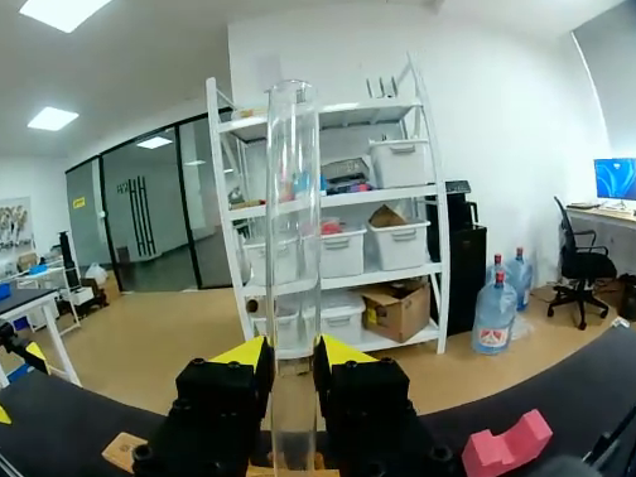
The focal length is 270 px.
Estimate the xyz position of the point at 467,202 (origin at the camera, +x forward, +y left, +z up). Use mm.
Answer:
(1574, -1001, 240)

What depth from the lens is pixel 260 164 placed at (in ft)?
5.654

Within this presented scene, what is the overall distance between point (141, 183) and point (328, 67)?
296.7 cm

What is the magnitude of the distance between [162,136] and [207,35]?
5.696 ft

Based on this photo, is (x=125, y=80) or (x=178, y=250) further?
(x=178, y=250)

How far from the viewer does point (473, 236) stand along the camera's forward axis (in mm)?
1439

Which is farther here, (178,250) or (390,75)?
(178,250)

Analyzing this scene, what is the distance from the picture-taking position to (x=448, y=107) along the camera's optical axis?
63.43 inches

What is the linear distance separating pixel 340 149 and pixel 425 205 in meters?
0.699

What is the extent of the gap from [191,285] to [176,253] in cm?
49.0

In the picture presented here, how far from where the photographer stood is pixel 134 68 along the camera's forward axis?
186.1 centimetres

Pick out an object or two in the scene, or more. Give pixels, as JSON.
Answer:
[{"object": "clear glass test tube", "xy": [294, 289]}]

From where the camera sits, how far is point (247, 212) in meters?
1.303

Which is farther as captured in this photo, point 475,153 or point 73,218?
point 73,218

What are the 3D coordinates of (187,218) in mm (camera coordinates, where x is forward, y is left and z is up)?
(3141, 1673, 256)

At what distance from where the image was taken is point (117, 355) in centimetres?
158.5

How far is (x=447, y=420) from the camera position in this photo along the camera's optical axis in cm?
22.0

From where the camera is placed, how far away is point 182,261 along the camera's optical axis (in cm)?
323.5
